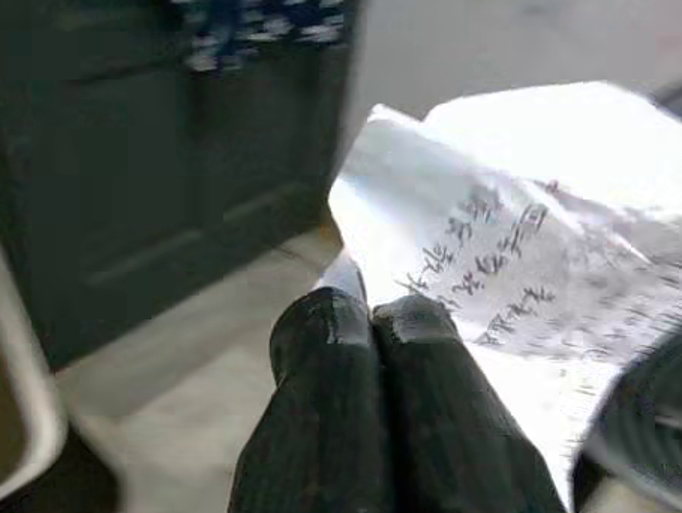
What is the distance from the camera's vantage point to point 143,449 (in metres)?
0.908

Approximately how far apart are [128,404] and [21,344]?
0.709 metres

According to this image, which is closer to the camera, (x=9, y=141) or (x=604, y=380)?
(x=604, y=380)

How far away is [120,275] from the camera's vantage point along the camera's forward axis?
1.010 metres

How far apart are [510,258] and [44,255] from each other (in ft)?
2.962

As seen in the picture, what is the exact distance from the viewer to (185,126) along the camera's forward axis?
988 mm

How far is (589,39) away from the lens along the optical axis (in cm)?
101.7

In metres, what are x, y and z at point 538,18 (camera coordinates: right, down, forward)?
(0.328, -0.394, 1.050)

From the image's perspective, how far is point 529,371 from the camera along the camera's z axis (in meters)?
0.123

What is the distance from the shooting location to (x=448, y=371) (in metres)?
0.071

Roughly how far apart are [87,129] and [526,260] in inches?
34.09

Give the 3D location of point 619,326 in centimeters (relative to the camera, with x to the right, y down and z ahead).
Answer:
(5.4, 1.4, 11.9)

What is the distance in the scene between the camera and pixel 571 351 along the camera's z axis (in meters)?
0.123

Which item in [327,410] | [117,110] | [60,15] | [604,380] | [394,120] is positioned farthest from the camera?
[117,110]

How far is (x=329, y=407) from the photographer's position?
63mm

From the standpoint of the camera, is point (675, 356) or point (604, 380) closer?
point (604, 380)

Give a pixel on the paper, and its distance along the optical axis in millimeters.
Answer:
(558, 221), 109 millimeters

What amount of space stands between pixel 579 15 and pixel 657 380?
2.728 feet
